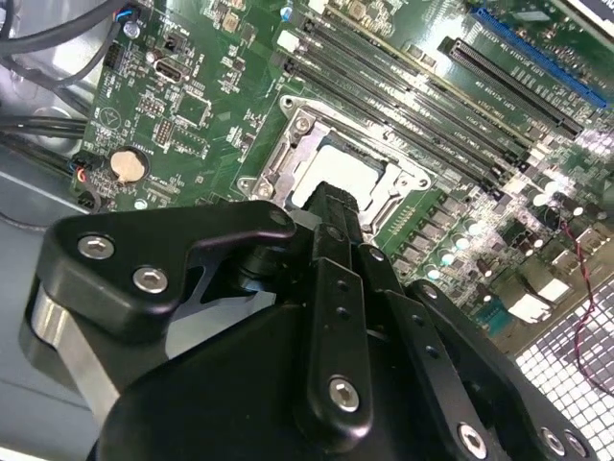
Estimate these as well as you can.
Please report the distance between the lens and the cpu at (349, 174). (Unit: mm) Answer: 226mm
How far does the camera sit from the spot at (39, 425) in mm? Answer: 136mm
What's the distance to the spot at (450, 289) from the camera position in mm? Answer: 277mm
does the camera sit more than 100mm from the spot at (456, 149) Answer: yes
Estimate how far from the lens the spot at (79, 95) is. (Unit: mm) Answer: 229mm
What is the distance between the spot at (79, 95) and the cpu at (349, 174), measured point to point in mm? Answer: 171mm
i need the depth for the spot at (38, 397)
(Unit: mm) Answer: 145mm
